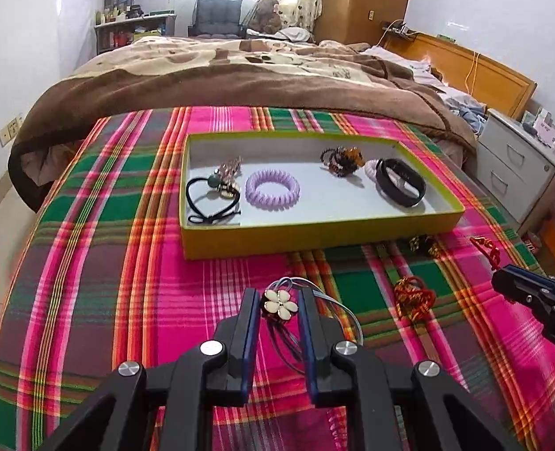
Query: How far from the camera would you say the spot at pixel (176, 19) is, in millimetres?
Result: Estimated at 2033 mm.
Query: How far off is the small dark trinket at (423, 244) from whoever took this picture, in millimetres?
Result: The small dark trinket at (423, 244) sits about 233 mm away.
Query: Using depth, how far is the small dark trinket at (423, 244) from the white flower at (280, 302), in millimetres?
Result: roughly 180 mm
Query: Does the spot at pixel (216, 37) lie farther from the camera than the white flower at (280, 302)? Return a boolean.
Result: True
Query: I'd like the distance from the camera to the box at (319, 237). Answer in millimetres.
Result: Somewhere near 208 mm.
Query: Tell me the distance between the camera and the brown blanket at (239, 80). Answer in millimetres.
Result: The brown blanket at (239, 80) sits about 732 mm away.
